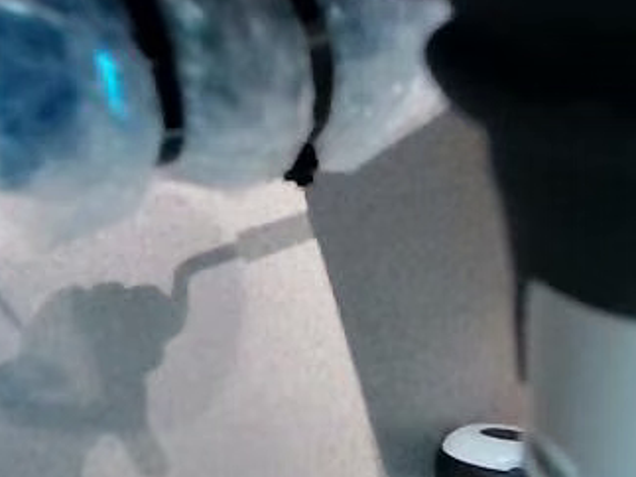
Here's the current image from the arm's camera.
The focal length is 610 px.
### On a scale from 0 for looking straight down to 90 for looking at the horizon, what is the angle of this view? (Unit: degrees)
35 degrees

